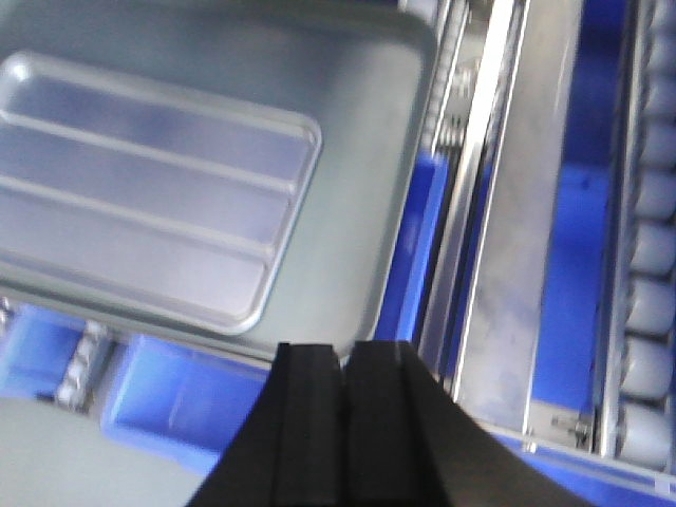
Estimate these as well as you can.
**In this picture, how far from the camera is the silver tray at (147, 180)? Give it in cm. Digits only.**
32.7

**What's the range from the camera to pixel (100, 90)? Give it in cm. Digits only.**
35.6

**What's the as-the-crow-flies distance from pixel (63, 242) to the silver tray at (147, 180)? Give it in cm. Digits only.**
6.0

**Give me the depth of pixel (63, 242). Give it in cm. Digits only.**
31.1

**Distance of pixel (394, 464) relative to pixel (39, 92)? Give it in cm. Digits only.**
37.1

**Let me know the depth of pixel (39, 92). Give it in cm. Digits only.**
35.5

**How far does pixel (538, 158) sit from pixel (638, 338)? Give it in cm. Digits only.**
12.0

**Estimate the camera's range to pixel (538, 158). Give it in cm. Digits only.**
31.1

